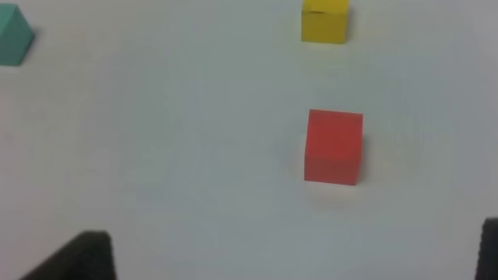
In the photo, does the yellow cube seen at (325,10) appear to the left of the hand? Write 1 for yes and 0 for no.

0

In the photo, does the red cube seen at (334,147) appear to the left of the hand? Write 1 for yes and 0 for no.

0

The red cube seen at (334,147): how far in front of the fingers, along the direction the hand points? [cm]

23.3 cm.

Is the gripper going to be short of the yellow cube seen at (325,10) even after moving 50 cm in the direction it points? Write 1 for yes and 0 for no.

0

